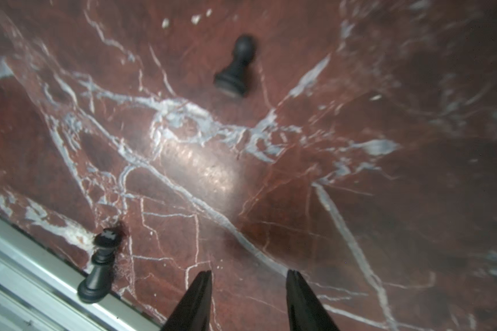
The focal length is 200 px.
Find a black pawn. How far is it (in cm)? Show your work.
Position in the image: (228, 80)
Edge pixels: (228, 94), (241, 36)
Span in pixels = sqrt((241 - 228)^2 + (94 - 36)^2) = 59 px
Actual span ≈ 2.4 cm
Depth = focal length * actual span / span in pixels = 200 * 2.4 / 59 = 8.1 cm
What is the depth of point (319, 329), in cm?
6.0
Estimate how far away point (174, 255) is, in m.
0.124
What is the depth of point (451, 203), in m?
0.093
